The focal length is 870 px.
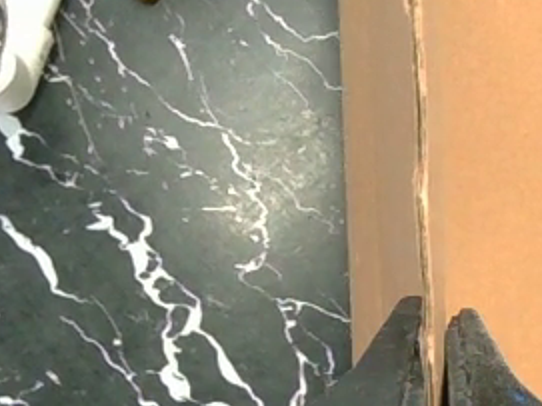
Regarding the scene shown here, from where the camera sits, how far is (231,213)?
496mm

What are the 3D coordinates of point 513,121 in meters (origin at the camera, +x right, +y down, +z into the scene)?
(0.133, -0.045, 0.461)

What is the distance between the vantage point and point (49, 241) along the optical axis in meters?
0.499

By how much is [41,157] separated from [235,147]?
0.338 ft

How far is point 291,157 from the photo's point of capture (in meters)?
0.497

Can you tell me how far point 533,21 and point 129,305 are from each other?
273mm

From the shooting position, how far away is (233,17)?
19.93 inches

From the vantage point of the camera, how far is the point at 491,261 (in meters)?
0.447

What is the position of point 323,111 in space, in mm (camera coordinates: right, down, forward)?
(32, -52, 499)

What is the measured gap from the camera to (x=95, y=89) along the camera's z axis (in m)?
0.506

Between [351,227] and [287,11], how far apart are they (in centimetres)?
13.4

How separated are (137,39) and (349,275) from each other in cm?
17.9

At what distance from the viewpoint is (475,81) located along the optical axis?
0.457 m

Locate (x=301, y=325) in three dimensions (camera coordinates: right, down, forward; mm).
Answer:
(19, 68, 487)

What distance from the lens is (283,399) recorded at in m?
0.484

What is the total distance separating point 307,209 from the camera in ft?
1.620
